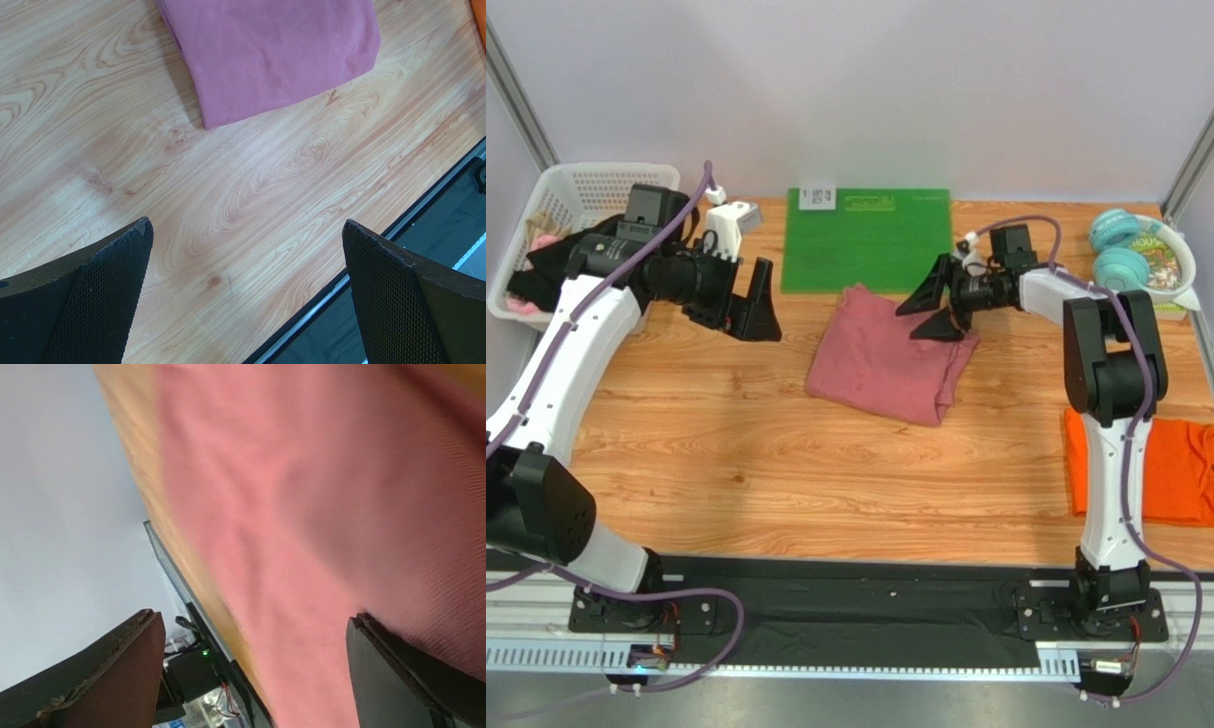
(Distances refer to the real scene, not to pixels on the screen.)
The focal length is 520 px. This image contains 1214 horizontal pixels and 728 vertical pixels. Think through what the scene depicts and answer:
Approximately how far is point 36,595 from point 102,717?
863 millimetres

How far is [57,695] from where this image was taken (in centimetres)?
8.7

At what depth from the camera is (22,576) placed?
862 millimetres

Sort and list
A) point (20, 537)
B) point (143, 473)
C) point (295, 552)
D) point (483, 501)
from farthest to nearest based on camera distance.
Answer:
point (20, 537)
point (143, 473)
point (295, 552)
point (483, 501)

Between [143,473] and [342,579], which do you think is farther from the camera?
[143,473]

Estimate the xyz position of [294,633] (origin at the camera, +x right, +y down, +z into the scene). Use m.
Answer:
(0.021, 0.035, 0.205)

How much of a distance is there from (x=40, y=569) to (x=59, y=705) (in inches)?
33.29

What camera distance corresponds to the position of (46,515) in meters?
0.827

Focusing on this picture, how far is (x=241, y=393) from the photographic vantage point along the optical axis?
0.174m

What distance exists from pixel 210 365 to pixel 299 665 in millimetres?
120

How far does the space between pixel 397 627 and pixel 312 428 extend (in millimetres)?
57

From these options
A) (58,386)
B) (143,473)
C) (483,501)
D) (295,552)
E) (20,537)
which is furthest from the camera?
(20,537)

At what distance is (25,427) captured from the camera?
74.4 cm

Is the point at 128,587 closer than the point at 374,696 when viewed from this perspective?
No

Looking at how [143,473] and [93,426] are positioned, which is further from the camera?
[93,426]

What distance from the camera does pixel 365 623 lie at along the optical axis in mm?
128

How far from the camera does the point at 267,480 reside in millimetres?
178

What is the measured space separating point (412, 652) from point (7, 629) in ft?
3.008

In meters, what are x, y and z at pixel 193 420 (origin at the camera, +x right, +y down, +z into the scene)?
(-0.021, -0.054, 0.229)

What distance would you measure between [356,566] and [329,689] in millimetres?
77

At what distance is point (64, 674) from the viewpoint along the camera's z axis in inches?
3.82

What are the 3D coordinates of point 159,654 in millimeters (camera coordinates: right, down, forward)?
(-23, 30, 145)

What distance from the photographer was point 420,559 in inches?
4.40
